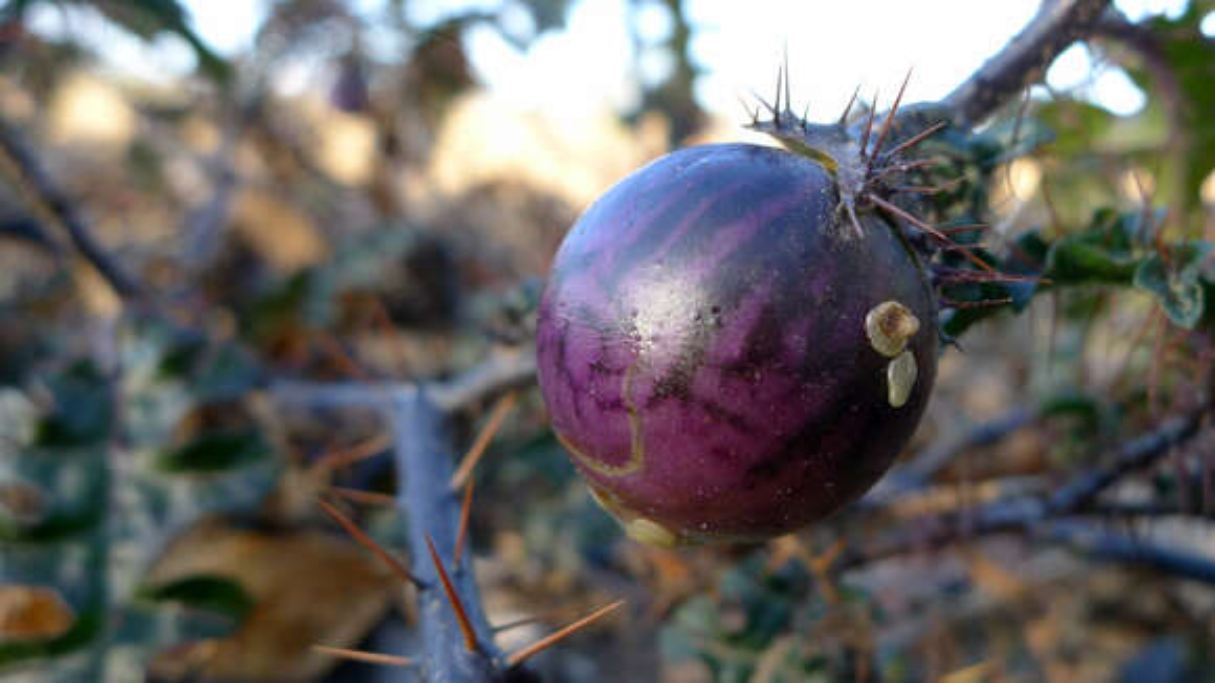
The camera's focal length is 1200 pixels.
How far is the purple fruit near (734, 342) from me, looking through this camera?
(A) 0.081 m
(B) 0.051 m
(A) 0.081 m
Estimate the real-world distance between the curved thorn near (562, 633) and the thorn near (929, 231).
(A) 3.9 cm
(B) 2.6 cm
(A) 3.9 cm
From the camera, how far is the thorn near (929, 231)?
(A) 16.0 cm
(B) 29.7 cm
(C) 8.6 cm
(C) 8.6 cm
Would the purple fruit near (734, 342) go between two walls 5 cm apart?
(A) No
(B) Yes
(B) Yes
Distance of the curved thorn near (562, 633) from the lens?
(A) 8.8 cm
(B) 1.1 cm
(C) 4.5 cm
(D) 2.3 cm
(A) 8.8 cm
